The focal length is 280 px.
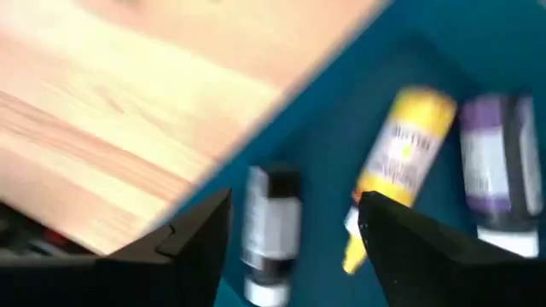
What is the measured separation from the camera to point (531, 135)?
158 millimetres

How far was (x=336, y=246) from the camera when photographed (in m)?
0.207

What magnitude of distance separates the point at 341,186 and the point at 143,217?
165 millimetres

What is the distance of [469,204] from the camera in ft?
0.569

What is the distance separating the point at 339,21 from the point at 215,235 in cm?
17.9

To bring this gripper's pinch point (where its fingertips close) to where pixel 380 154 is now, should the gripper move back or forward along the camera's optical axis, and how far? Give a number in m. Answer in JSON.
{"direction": "forward", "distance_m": 0.068}

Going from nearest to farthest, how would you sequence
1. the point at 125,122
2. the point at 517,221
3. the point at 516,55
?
the point at 517,221 → the point at 516,55 → the point at 125,122

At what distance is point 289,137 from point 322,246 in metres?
0.086

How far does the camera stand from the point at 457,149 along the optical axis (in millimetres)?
189

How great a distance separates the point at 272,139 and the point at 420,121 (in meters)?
0.100

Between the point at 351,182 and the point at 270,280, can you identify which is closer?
the point at 270,280

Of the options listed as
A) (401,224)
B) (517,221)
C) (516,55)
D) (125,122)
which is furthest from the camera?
(125,122)

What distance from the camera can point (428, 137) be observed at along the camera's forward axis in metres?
0.166

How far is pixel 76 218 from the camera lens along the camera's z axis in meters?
0.244

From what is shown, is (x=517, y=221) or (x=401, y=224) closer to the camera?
(x=401, y=224)

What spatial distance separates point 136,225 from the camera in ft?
0.767

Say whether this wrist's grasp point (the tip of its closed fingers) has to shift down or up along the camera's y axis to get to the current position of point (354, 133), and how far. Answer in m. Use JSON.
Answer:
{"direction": "up", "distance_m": 0.032}

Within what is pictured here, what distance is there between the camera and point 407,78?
0.631 ft

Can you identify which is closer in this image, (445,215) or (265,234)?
(265,234)

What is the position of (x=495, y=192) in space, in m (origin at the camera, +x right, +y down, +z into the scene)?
(0.130, 0.023, 0.159)

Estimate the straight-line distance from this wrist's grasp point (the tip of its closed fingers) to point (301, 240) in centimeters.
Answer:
11.4

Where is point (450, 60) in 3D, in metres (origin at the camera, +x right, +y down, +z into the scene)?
(0.122, -0.062, 0.187)

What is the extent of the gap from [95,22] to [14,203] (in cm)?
18.2

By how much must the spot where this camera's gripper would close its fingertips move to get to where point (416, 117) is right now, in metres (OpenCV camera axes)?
(0.078, -0.040, 0.058)

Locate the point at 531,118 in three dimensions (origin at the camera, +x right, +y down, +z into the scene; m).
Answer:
(0.150, -0.020, 0.158)

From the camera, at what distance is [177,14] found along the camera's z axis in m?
0.219

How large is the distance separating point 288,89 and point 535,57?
16.1 centimetres
